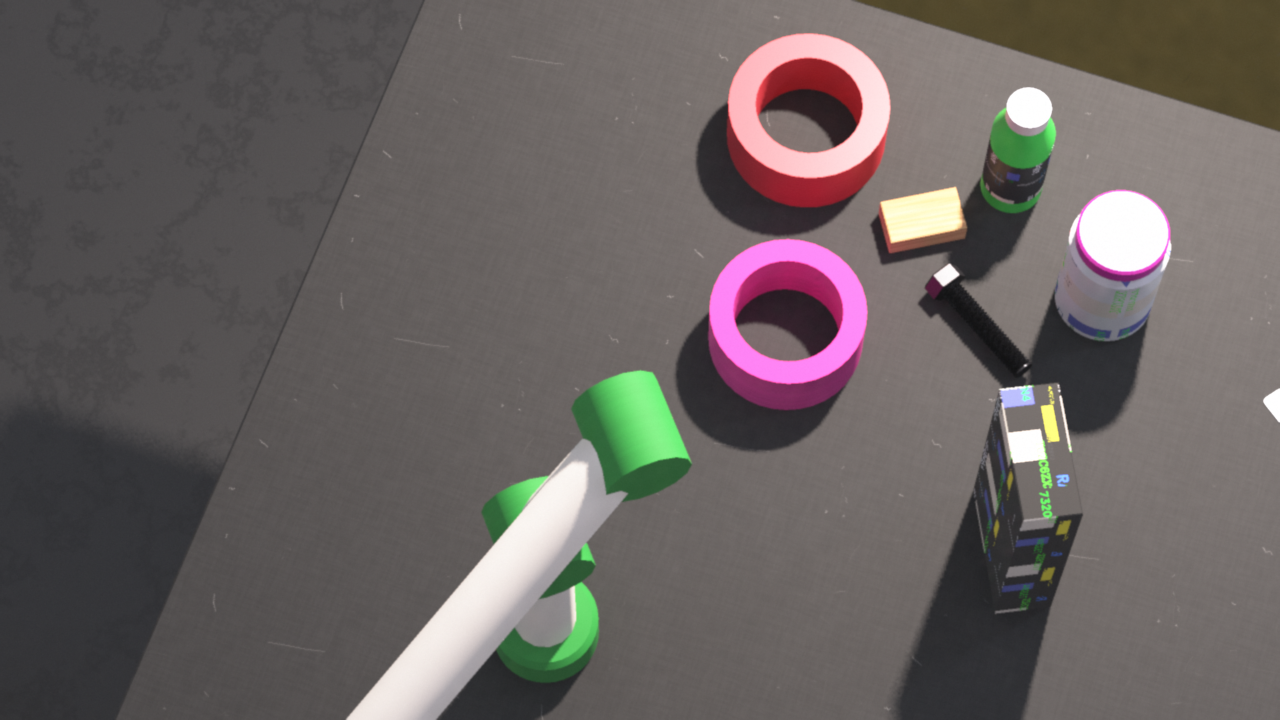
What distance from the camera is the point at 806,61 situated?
239.1cm

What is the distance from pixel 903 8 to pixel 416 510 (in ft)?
3.46

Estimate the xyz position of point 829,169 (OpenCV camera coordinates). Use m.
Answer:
(0.133, -0.133, 2.352)

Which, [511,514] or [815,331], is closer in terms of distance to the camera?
[511,514]

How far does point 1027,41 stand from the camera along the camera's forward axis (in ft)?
10.34

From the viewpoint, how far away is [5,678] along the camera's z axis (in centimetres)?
302.5

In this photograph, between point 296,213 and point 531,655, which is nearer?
point 531,655

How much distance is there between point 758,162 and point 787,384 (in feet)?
0.56

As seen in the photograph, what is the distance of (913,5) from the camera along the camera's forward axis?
3.16m

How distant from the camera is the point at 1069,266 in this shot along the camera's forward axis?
7.515 ft

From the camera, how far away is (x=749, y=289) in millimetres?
2345

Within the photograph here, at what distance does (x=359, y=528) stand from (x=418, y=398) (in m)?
0.10

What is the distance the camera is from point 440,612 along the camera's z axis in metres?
2.00

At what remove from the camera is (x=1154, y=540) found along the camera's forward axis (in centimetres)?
229.5

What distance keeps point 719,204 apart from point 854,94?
0.408 feet

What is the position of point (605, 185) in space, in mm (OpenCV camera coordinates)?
(-25, -125, 2400)

